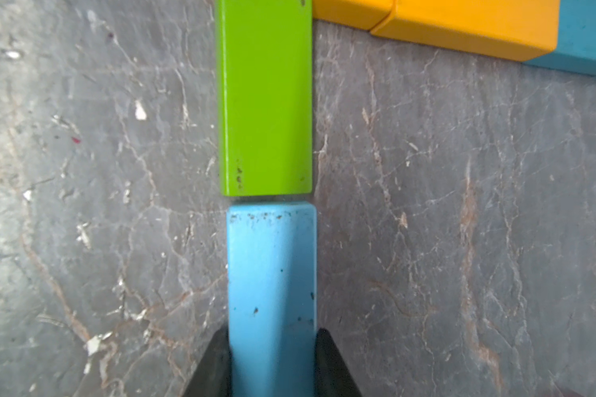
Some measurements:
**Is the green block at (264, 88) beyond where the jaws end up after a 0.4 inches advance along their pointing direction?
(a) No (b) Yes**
b

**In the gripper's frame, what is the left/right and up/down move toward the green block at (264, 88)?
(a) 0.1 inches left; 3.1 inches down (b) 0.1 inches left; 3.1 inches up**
b

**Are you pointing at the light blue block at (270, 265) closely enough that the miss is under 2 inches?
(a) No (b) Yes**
b

